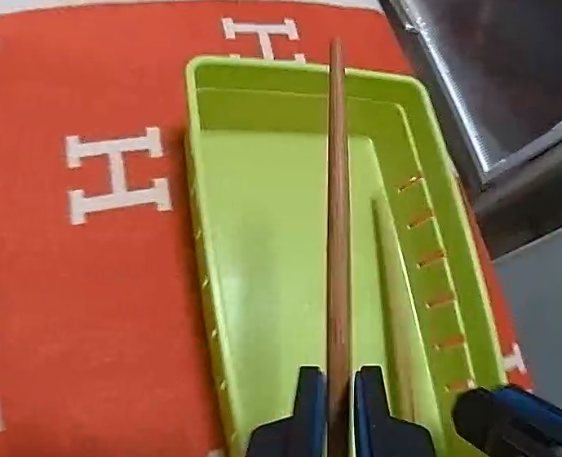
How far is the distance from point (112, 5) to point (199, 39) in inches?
2.17

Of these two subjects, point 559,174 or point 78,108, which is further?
point 559,174

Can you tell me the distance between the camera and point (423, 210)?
0.238m

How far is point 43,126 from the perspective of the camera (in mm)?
215

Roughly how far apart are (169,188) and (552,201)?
0.534 m

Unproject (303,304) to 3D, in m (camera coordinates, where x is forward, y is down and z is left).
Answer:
(0.223, 0.034, -0.010)

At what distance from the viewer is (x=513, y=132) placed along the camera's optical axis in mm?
569

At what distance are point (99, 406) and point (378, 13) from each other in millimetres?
294

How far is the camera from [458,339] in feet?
0.708

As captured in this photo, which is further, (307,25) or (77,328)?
(307,25)

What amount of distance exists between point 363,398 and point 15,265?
0.519 ft

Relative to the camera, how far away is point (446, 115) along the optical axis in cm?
65.6

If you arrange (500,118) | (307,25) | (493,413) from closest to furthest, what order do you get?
(493,413) → (307,25) → (500,118)

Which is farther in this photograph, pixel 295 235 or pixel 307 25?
pixel 307 25

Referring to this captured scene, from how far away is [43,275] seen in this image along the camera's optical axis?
0.193 meters

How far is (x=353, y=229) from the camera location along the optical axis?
248 millimetres

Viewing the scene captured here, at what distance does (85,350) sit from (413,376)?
151 mm

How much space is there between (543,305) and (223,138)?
0.518 m

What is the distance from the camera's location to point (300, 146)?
25.3cm

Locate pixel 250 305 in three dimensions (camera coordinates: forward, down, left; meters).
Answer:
(0.215, 0.033, 0.013)

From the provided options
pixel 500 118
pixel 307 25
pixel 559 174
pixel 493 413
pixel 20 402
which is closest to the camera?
pixel 493 413

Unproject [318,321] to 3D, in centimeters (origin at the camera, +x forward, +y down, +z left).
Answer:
(22.3, 4.2, -1.7)

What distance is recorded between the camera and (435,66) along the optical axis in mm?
645
